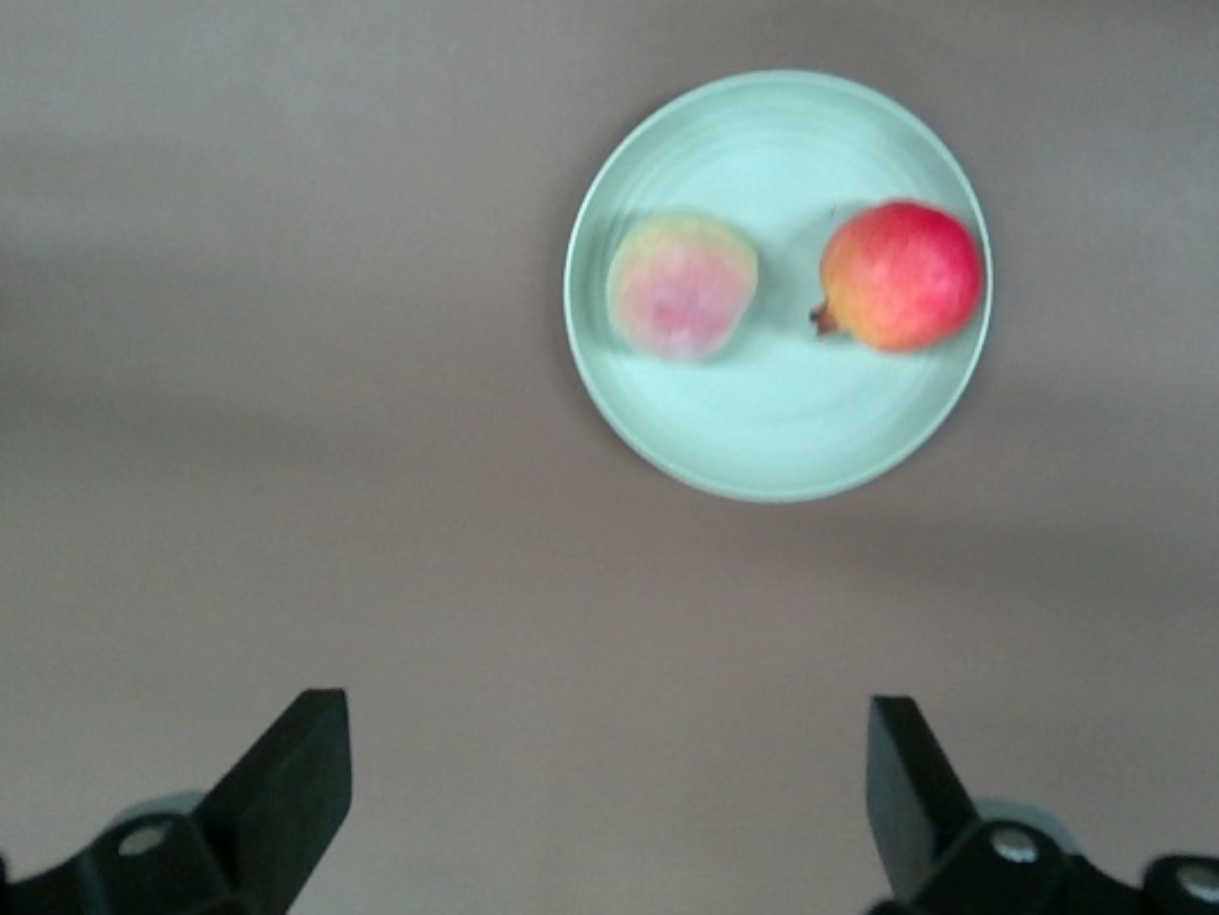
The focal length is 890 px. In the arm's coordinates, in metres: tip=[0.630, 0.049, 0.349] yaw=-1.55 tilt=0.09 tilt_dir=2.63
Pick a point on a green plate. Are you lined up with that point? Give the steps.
Green plate: pixel (797, 414)
Going straight down, the gripper lands at: (677, 382)
Gap right in the image ~ 0.069 m
Gap up in the image ~ -0.019 m
Image right, in the arm's axes = (cos(yaw), sin(yaw)) = (cos(-1.55), sin(-1.55)) = (0.021, -1.000)
Image up, in the arm's axes = (-sin(yaw), cos(yaw)) = (1.000, 0.021)
Move = gap right * image right + gap up * image up = 0.069 * (0.021, -1.000) + (-0.019) * (1.000, 0.021) = (-0.018, -0.069) m
Goal = tip + move = (0.630, 0.049) + (-0.018, -0.069) = (0.612, -0.020) m
Length of the move = sqrt((-0.018)**2 + (-0.069)**2) = 0.071 m
Lined up (within 0.02 m)? 0.071 >= 0.02, so no
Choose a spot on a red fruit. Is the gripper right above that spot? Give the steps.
Red fruit: pixel (900, 265)
Going straight down, the gripper lands at: (677, 382)
Gap right in the image ~ 0.108 m
Gap up in the image ~ 0.068 m
Image right, in the arm's axes = (cos(yaw), sin(yaw)) = (cos(-1.55), sin(-1.55)) = (0.021, -1.000)
Image up, in the arm's axes = (-sin(yaw), cos(yaw)) = (1.000, 0.021)
Move = gap right * image right + gap up * image up = 0.108 * (0.021, -1.000) + 0.068 * (1.000, 0.021) = (0.070, -0.107) m
Goal = tip + move = (0.630, 0.049) + (0.070, -0.107) = (0.700, -0.058) m
Length of the move = sqrt(0.070**2 + (-0.107)**2) = 0.128 m
Lined up (within 0.02 m)? 0.128 >= 0.02, so no
